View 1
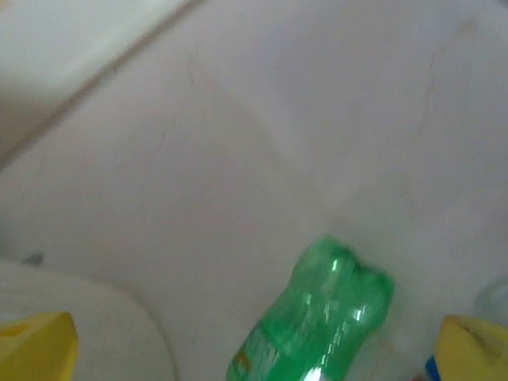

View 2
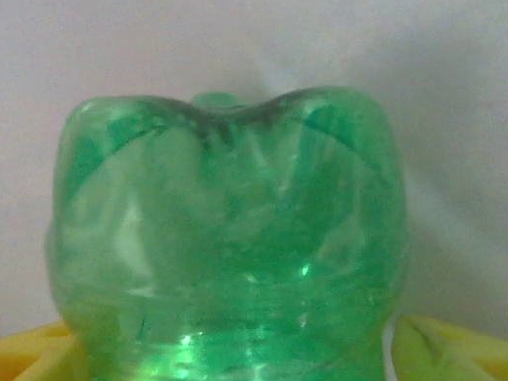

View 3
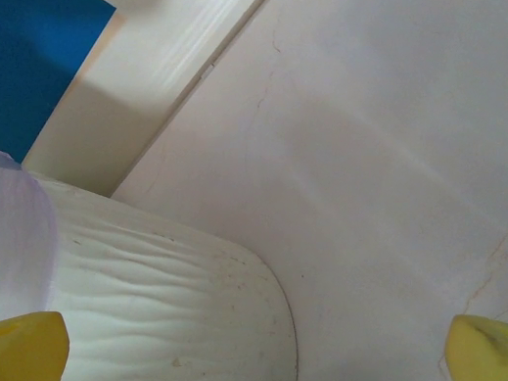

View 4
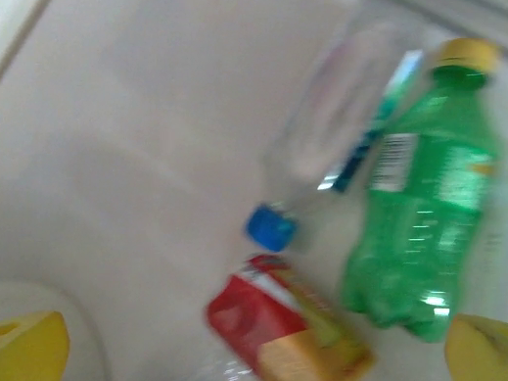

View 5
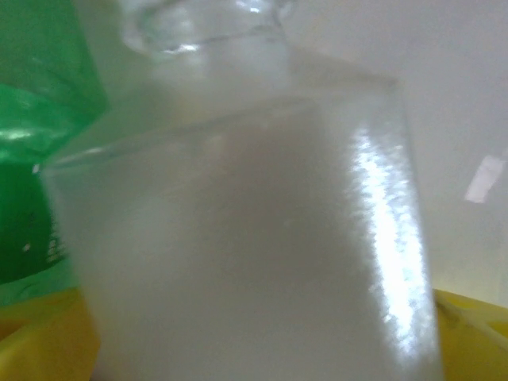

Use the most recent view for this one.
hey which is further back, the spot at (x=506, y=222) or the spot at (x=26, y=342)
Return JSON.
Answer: {"estimate": "spot at (x=506, y=222)"}
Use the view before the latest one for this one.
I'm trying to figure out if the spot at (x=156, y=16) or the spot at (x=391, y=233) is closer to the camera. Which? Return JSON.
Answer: {"estimate": "spot at (x=391, y=233)"}
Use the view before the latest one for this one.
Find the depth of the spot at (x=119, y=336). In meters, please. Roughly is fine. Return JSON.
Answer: {"estimate_m": 0.32}
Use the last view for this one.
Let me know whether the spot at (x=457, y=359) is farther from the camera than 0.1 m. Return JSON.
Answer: {"estimate": false}
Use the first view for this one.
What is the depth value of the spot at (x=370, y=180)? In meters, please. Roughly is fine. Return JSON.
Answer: {"estimate_m": 0.28}
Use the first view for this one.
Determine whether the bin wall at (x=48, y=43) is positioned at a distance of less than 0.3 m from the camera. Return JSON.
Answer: {"estimate": false}
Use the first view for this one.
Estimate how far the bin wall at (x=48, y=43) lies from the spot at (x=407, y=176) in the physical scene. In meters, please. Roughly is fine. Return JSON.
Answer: {"estimate_m": 0.41}
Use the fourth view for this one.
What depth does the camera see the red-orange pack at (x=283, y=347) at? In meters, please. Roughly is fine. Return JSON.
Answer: {"estimate_m": 0.21}
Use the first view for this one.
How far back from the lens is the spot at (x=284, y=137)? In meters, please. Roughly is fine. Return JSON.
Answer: {"estimate_m": 0.33}
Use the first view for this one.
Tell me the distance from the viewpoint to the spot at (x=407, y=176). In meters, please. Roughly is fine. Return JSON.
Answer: {"estimate_m": 0.27}
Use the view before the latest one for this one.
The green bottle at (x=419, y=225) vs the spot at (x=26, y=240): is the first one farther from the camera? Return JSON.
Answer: {"estimate": false}
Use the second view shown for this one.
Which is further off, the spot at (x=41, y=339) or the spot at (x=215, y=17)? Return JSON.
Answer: {"estimate": "spot at (x=215, y=17)"}
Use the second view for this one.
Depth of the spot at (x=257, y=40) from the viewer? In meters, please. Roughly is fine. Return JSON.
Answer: {"estimate_m": 0.09}
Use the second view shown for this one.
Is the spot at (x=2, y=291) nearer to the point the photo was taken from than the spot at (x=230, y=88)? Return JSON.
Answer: {"estimate": false}
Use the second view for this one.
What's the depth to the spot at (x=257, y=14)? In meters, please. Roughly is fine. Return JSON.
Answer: {"estimate_m": 0.09}
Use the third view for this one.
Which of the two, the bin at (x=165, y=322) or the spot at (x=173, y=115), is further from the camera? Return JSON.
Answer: {"estimate": "spot at (x=173, y=115)"}
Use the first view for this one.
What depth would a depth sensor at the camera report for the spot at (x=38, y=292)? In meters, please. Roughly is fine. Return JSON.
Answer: {"estimate_m": 0.24}
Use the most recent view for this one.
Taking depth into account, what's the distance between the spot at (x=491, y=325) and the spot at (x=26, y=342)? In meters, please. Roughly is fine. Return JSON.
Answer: {"estimate_m": 0.10}
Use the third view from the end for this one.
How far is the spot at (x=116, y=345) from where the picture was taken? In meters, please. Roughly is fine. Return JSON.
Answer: {"estimate_m": 0.19}
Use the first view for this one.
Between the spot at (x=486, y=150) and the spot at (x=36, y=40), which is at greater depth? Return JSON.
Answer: {"estimate": "spot at (x=36, y=40)"}
